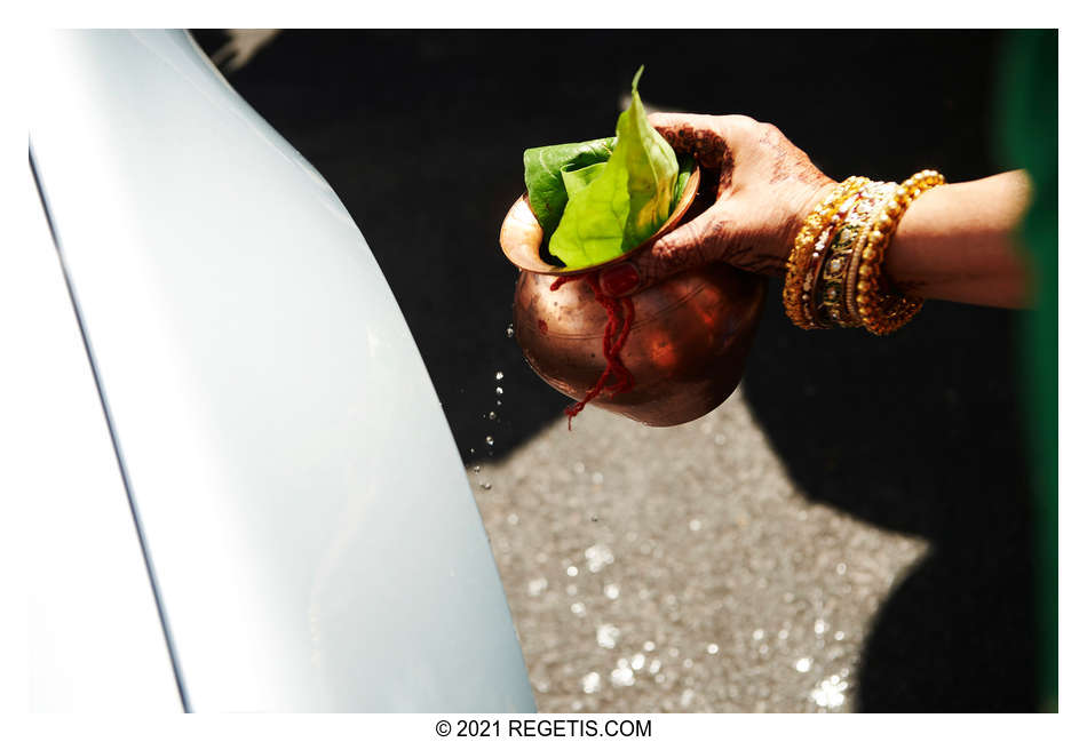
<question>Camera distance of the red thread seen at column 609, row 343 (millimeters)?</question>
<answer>Approximately 582 millimeters.</answer>
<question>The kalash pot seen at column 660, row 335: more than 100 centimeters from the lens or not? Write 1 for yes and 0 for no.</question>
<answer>0</answer>
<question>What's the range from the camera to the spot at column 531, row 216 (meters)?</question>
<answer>Looks like 0.600 meters.</answer>
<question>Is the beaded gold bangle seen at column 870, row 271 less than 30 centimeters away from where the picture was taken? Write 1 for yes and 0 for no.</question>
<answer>0</answer>
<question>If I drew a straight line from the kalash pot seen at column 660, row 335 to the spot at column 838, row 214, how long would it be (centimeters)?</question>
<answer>9.7 centimeters or so.</answer>
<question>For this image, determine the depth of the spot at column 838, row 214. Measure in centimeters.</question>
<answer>Maybe 56.1 centimeters.</answer>
